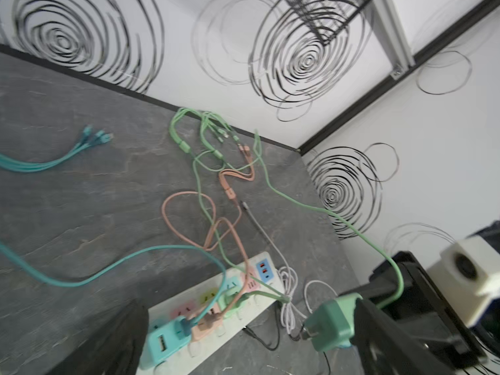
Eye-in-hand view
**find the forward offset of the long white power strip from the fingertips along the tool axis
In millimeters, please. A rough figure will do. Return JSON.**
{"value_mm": 131}

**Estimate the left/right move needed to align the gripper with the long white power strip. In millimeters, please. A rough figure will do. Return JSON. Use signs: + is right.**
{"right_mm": -79}

